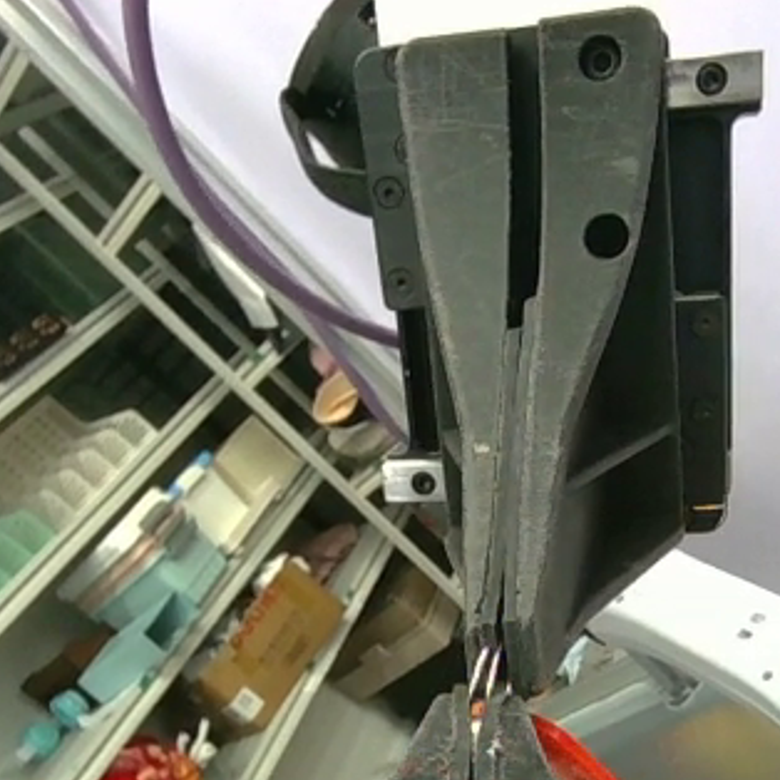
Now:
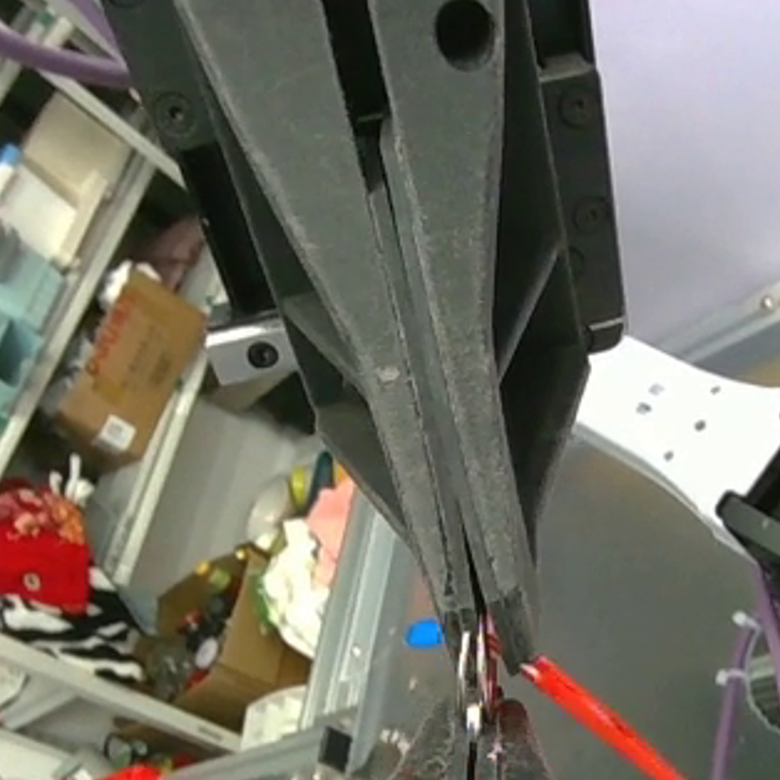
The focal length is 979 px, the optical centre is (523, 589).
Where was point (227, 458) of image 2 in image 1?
[342, 744]
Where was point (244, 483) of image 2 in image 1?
[355, 769]
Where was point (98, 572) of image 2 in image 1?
out of view
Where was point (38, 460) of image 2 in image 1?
[170, 723]
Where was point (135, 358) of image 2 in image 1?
[275, 637]
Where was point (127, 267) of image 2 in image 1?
[283, 558]
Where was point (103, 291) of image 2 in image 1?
[258, 577]
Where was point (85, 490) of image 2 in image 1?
[208, 752]
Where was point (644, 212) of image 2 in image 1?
[756, 499]
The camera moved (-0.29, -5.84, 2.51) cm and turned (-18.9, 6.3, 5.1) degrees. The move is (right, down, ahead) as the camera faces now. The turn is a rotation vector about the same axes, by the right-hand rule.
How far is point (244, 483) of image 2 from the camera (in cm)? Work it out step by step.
Same point in image 1: (355, 769)
Lens distortion: small
With the camera's turn undone = (355, 769) rotated by (18.9, -6.3, -5.1) degrees = (245, 463)
Disparity in y = 463 - 483 = -20 px
Pixels from centre = 463 - 589 = -126 px
Depth = (focal length · move down - pixels from centre · move ahead) / disparity = (979 · (-5.84) - (-126) · 2.51) / (-20) = (-5717.36 - (-316.26)) / (-20) = -5401.1 / (-20) = 270.1 cm
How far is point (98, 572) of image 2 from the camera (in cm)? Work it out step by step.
Same point in image 1: out of view, so can't triangulate
Estimated depth ≈ 185.6 cm
